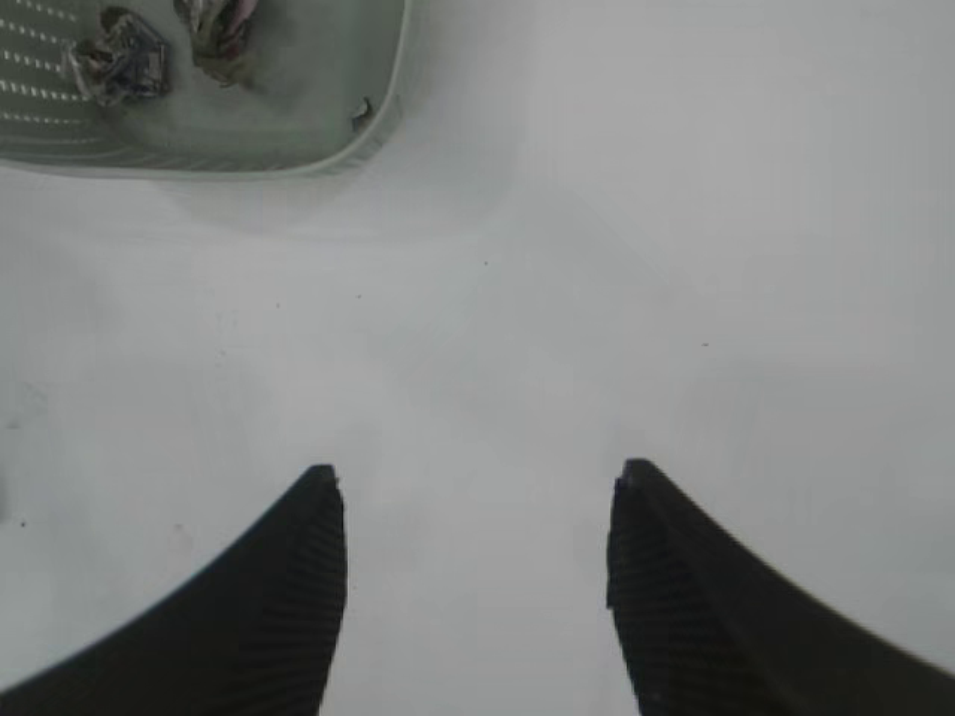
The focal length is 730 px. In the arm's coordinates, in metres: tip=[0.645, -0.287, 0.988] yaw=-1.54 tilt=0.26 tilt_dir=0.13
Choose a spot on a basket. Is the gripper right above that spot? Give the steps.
Basket: pixel (330, 55)
Spot straight below the gripper: (476, 314)
Gap right in the image: about -0.061 m
Gap up in the image: about 0.106 m
Image right, in the arm's axes = (cos(yaw), sin(yaw)) = (cos(-1.54), sin(-1.54)) = (0.031, -1.000)
Image up, in the arm's axes = (-sin(yaw), cos(yaw)) = (1.000, 0.031)
Move = gap right * image right + gap up * image up = -0.061 * (0.031, -1.000) + 0.106 * (1.000, 0.031) = (0.104, 0.064) m
Target = tip + move = (0.645, -0.287) + (0.104, 0.064) = (0.749, -0.223) m
Distance to move = sqrt(0.104^2 + 0.064^2) = 0.122 m
Lined up (within 0.02 m)? 0.122 >= 0.02, so no
